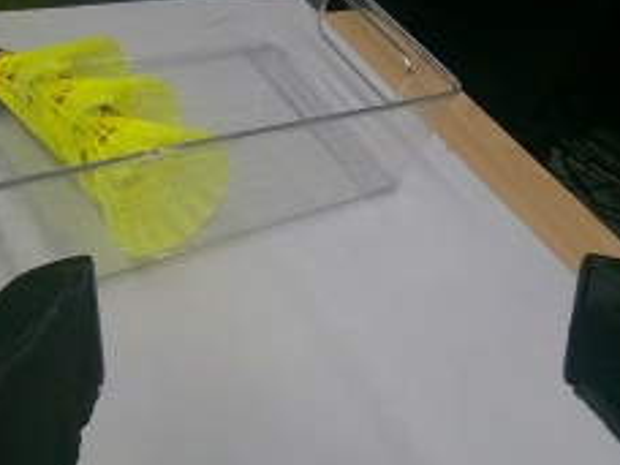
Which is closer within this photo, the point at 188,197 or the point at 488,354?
the point at 188,197

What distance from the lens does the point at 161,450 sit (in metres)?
0.224

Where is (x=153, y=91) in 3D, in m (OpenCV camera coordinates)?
(-0.075, -0.067, 0.280)

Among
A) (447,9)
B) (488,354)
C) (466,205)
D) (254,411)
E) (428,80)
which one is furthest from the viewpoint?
(447,9)

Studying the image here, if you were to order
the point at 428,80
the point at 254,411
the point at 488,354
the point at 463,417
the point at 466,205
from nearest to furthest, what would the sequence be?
the point at 254,411 < the point at 463,417 < the point at 488,354 < the point at 428,80 < the point at 466,205

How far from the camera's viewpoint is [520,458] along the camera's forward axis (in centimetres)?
27.3

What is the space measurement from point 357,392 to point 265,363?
0.044 m

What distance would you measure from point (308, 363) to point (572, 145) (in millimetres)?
1796

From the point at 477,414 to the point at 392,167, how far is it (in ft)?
0.463

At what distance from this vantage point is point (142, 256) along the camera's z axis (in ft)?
0.878

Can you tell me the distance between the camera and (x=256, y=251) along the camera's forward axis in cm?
30.5

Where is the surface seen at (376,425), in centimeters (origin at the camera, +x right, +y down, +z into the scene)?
(2.9, 8.5, 26.1)

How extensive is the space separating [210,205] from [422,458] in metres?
0.145

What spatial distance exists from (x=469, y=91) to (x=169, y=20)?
122.6 centimetres

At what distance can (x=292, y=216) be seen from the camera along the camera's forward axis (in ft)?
1.065

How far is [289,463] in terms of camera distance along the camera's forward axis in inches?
9.33

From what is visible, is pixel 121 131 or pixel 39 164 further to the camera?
pixel 39 164

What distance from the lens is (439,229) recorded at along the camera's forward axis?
0.359 meters

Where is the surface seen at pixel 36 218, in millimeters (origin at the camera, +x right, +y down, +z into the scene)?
(-99, -5, 209)

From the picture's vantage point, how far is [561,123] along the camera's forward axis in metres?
1.719

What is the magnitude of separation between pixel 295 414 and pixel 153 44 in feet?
0.871

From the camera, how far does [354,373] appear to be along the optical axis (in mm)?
275

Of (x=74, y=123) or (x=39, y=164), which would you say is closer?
(x=74, y=123)
